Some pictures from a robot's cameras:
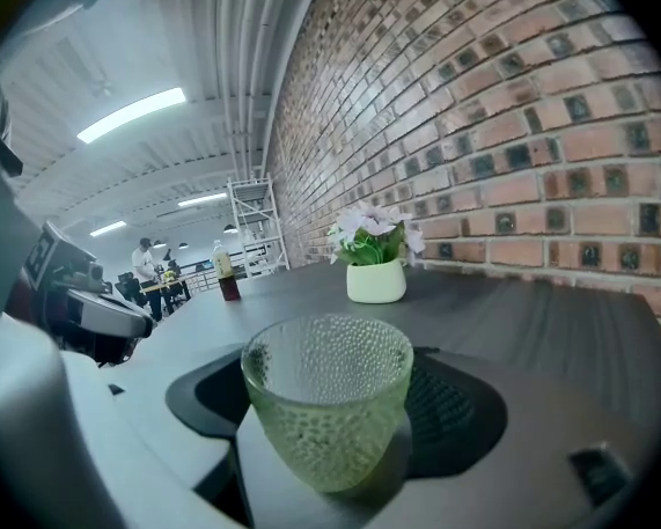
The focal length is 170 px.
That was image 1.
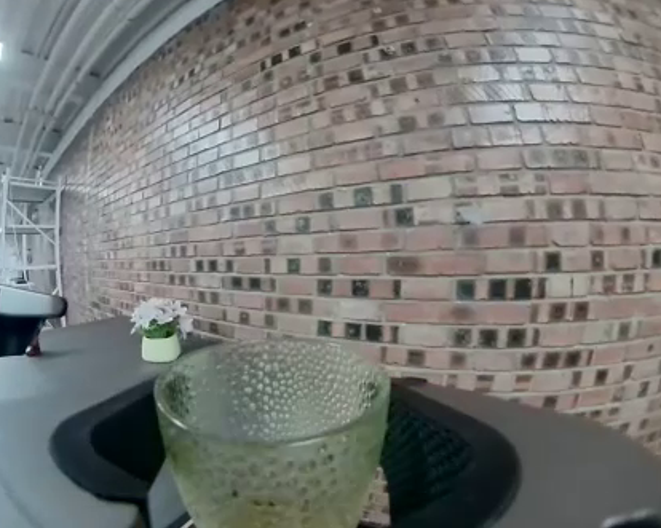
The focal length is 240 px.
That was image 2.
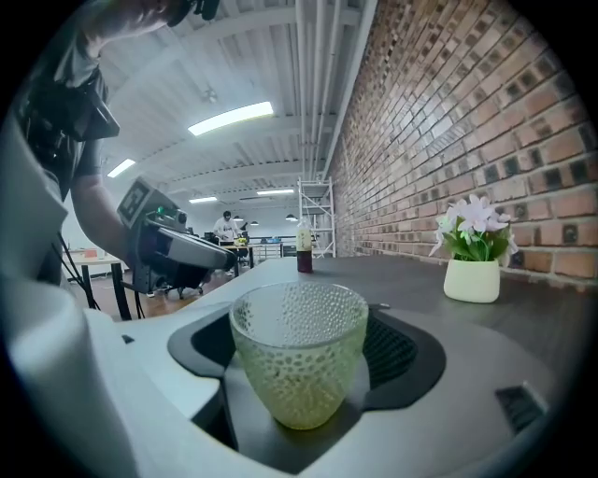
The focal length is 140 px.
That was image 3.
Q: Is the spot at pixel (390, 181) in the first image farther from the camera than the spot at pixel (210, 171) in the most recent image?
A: No.
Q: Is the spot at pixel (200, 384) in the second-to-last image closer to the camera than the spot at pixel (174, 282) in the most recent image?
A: Yes.
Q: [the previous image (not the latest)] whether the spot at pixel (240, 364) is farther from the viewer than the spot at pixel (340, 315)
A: No.
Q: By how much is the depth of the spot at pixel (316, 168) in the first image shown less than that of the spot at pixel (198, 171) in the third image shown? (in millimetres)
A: 2548
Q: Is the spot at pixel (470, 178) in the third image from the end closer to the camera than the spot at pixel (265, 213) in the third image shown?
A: Yes.
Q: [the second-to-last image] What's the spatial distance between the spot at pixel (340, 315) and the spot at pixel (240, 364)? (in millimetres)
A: 597
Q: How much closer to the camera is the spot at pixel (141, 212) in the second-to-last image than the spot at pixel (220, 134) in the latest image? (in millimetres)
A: 1138
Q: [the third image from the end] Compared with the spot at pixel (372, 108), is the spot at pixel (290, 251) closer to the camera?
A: No.
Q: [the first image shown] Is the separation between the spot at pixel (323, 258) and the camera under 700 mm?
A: No.
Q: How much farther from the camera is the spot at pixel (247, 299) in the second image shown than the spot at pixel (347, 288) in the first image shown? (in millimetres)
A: 297
